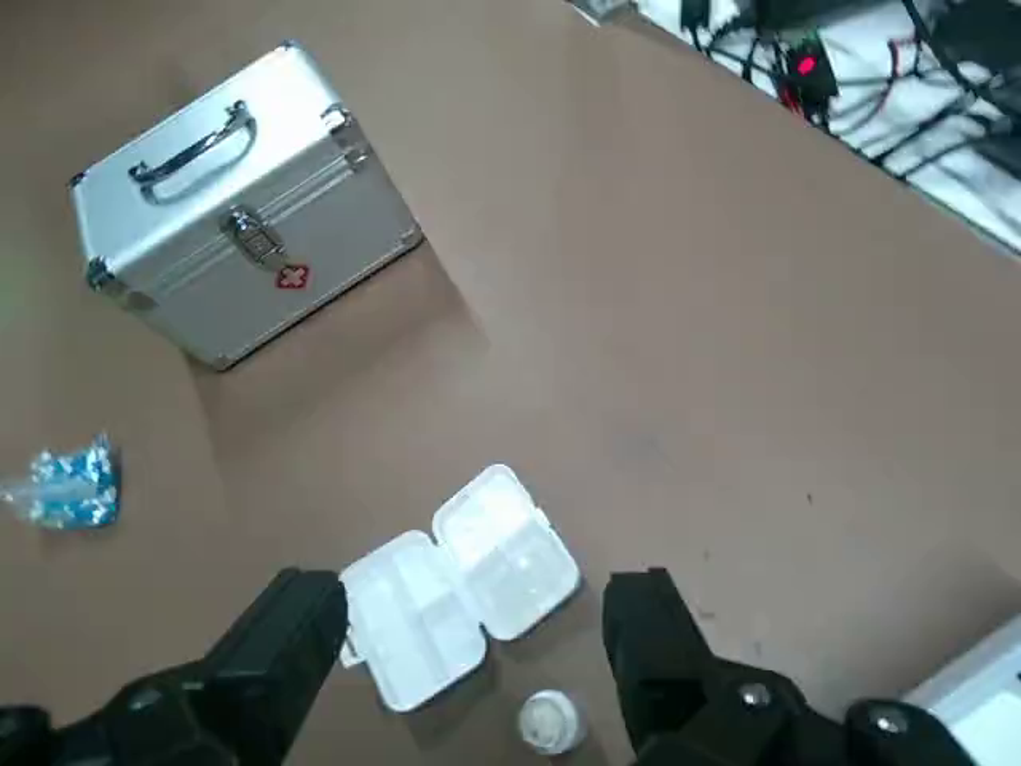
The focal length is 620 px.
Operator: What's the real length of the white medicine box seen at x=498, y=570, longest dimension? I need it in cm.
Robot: 15.5 cm.
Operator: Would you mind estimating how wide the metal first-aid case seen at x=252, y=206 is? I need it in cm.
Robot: 24.2 cm.
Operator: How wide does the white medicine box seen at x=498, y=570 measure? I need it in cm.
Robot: 9.5 cm.
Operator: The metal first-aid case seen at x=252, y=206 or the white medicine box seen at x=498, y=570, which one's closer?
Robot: The white medicine box.
